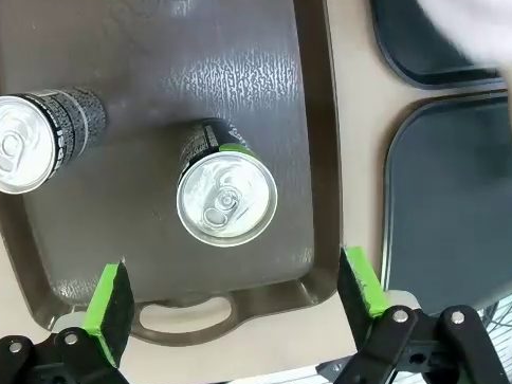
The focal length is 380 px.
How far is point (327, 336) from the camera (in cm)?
36.5
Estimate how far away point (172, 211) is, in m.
0.320
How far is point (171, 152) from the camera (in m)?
0.309
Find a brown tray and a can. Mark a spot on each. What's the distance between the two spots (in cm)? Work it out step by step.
Brown tray: at (60, 11), depth ≈ 28.0 cm
Can: at (227, 194), depth ≈ 19.1 cm
Difference in the image plane ≈ 18.4 cm
Depth difference = 28.0 − 19.1 = 8.9 cm
Distance = √(difference in the image plane² + depth difference²) = √(18.4² + 8.9²) = 20.4 cm
